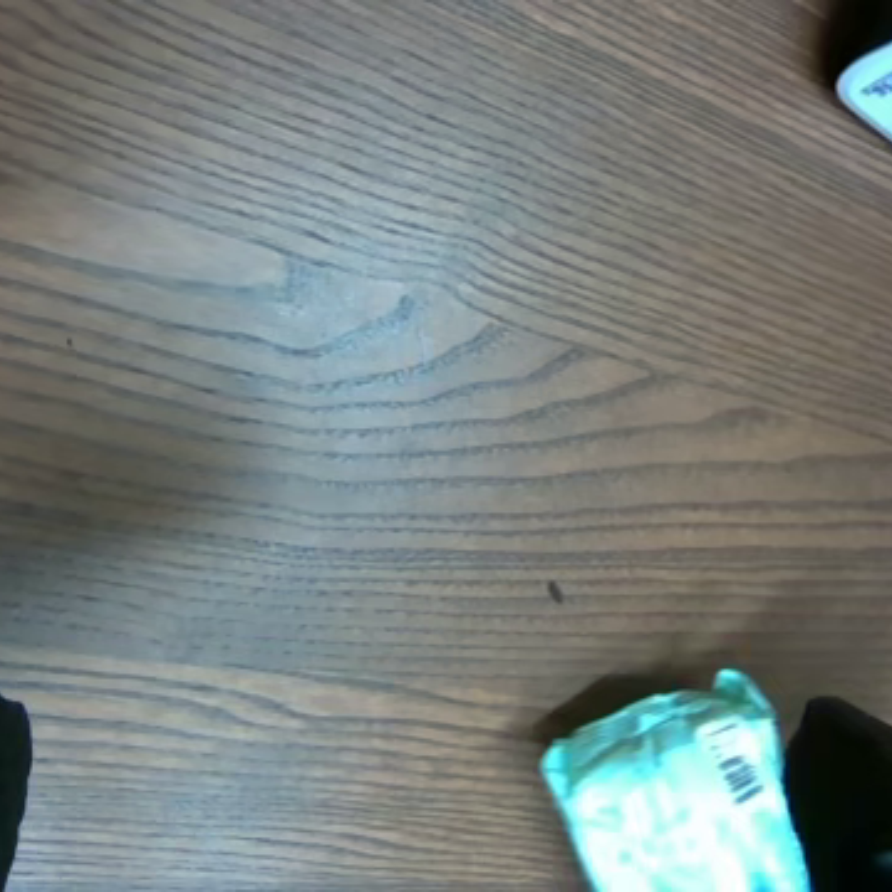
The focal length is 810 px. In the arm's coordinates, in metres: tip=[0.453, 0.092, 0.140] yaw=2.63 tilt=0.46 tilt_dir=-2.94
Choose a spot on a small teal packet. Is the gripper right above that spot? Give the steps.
Small teal packet: at (660, 776)
Going straight down, the gripper lands at: (214, 485)
Error right in the picture ≈ 0.137 m
Error up in the picture ≈ -0.099 m
Picture right, in the arm's axes = (cos(yaw), sin(yaw)) = (cos(2.63), sin(2.63)) = (-0.872, 0.490)
Picture up, in the arm's axes = (-sin(yaw), cos(yaw)) = (-0.490, -0.872)
Move = error right · picture right + error up · picture up = 0.137 · (-0.872, 0.490) + (-0.099) · (-0.490, -0.872) = (-0.071, 0.153) m
Goal = tip + move = (0.453, 0.092) + (-0.071, 0.153) = (0.382, 0.245) m
Length of the move = √((-0.071)² + 0.153²) = 0.169 m
Lined up (within 0.02 m)? 0.169 ≥ 0.02, so no
